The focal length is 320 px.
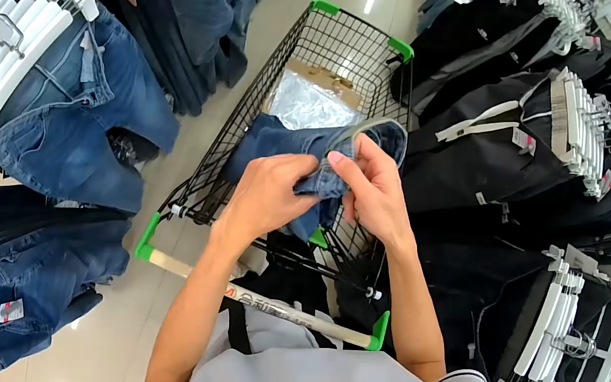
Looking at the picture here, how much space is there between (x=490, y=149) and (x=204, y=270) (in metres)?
0.82

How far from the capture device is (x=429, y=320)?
1.259ft

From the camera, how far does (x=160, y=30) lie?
0.82 m

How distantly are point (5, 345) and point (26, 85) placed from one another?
58.6cm

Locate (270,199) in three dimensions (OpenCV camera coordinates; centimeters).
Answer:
(-3.9, 0.9, 35.1)

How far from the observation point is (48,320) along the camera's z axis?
21.09 inches

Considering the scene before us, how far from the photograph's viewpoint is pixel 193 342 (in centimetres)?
34.7

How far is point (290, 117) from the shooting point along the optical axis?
1.09 m

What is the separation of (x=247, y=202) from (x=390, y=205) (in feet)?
0.53

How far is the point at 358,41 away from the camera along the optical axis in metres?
0.97

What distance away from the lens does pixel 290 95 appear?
1079 mm

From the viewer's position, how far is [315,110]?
3.584 ft

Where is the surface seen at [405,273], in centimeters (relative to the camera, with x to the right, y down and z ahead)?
(12.5, 9.8, 36.5)

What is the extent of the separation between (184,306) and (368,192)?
0.26 meters

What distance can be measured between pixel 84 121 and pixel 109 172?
0.882 feet

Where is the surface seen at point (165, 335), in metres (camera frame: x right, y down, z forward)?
(-0.173, 0.184, 0.340)

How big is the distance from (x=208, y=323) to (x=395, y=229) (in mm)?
258

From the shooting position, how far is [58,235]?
0.59m
